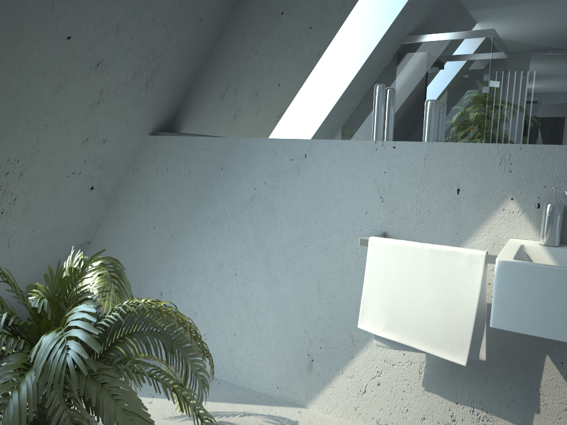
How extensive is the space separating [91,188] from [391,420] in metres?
1.84

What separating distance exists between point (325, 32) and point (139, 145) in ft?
3.71

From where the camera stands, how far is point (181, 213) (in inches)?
99.5

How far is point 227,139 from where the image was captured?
2.33 meters

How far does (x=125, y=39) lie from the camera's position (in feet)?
6.70

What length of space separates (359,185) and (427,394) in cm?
88

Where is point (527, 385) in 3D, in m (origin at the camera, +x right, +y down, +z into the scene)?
(0.88, 0.62, 1.77)

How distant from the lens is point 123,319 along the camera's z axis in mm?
1597

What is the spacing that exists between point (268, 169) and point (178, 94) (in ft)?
2.28

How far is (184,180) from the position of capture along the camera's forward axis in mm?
2495

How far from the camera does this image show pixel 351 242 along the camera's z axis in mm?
2062

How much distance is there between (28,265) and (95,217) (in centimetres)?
42

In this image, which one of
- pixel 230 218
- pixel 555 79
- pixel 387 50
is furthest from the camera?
pixel 230 218

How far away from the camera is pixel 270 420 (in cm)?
215

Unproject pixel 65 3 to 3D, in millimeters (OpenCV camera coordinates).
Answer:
(-776, -744, 1744)

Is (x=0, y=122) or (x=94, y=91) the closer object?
(x=0, y=122)

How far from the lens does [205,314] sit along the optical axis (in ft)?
8.27

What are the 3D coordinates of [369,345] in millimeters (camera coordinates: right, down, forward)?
(363, 562, 2073)

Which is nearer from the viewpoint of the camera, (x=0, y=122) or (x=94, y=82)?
(x=0, y=122)

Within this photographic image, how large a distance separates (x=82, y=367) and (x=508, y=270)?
3.77 feet

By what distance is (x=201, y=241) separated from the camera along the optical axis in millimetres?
2480

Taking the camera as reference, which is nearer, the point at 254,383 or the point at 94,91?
the point at 94,91

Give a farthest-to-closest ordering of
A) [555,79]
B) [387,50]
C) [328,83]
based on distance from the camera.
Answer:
1. [328,83]
2. [387,50]
3. [555,79]
